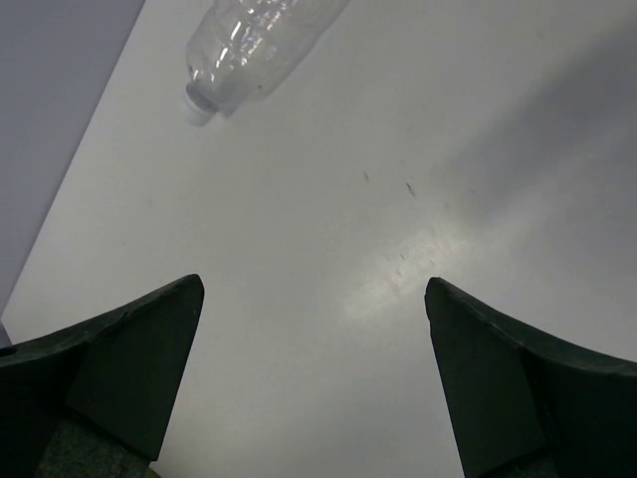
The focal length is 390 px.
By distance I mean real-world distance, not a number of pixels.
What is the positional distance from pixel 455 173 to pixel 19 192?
0.559 m

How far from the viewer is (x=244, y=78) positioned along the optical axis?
0.317m

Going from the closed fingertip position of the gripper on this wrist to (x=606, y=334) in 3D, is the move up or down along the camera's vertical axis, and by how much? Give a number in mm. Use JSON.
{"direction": "down", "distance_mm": 39}

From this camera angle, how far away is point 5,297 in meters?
0.713

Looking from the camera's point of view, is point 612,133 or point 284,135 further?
point 284,135

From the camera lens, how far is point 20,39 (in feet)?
1.159

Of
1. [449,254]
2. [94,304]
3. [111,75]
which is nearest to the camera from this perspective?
[449,254]

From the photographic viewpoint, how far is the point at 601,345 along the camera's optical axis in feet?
0.764

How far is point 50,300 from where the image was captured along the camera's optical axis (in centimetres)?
62.9

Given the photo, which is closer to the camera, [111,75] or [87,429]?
[87,429]

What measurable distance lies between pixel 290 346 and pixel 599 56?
0.312 m

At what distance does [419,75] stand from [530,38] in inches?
2.64

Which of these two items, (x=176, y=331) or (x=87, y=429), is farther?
(x=176, y=331)

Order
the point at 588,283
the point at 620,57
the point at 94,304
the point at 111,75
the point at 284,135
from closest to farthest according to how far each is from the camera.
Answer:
the point at 620,57, the point at 588,283, the point at 284,135, the point at 111,75, the point at 94,304

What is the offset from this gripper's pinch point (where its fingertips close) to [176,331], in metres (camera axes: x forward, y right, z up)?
(-0.022, -0.043, -0.012)

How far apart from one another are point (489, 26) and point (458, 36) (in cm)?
1.8

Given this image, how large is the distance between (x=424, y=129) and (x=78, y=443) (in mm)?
246

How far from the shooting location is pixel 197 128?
1.243ft

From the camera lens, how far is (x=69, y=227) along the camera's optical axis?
0.552 m

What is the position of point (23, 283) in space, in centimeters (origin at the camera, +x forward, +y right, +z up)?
(67.5, -53.2, -8.2)

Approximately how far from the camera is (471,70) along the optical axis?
24.2 cm

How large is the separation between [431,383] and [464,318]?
21.6 centimetres

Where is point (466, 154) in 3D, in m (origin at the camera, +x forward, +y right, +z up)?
(0.253, 0.090, 0.053)

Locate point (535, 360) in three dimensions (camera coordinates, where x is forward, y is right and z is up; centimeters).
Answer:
(7.2, 3.9, -2.3)

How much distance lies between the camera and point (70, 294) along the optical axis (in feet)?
1.930

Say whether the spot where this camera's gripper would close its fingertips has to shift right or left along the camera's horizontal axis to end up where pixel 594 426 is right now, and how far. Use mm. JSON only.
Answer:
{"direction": "right", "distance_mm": 44}

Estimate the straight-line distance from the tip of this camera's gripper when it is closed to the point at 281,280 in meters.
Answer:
0.212
